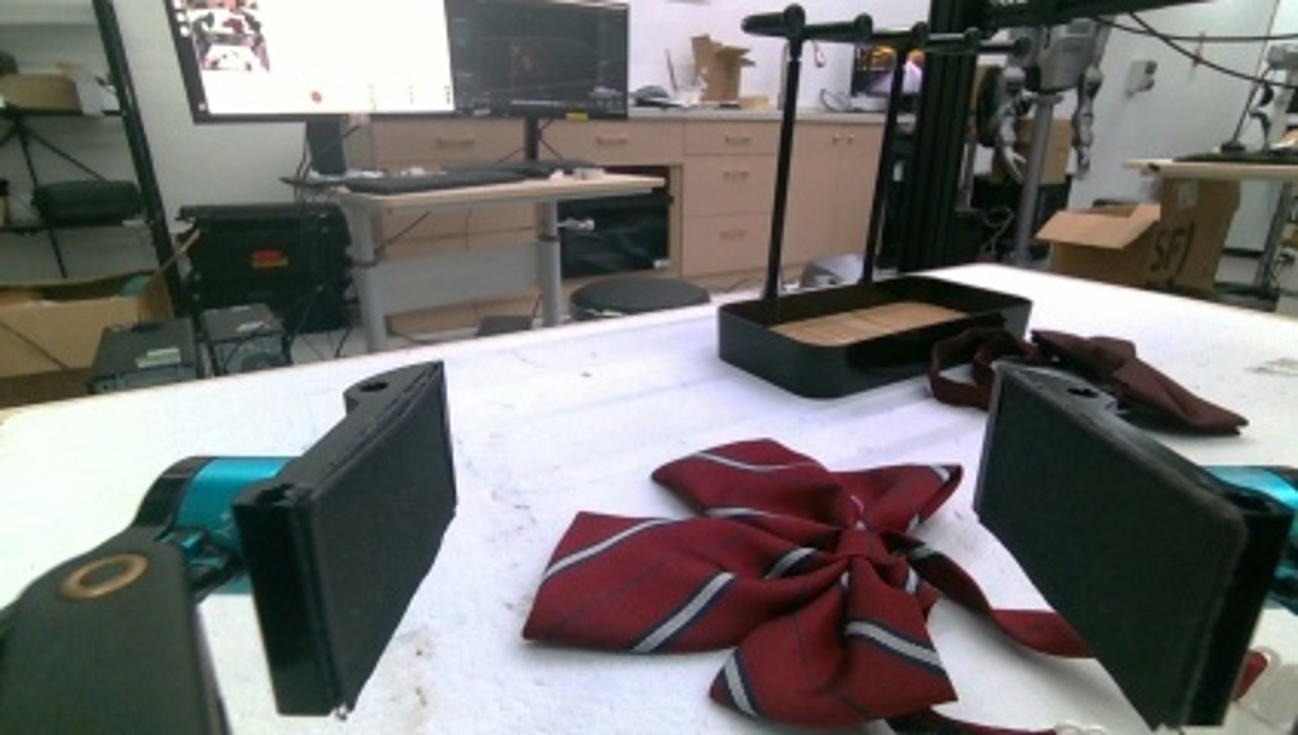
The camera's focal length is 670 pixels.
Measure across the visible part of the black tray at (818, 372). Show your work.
Real span ≈ 19.6 cm
Edges: (724, 359), (1027, 313)
Span in pixels = √((1027 − 724)² + (359 − 313)²) = 306 px
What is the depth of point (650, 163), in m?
2.811
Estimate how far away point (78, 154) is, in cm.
235.7
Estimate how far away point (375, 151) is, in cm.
228.4
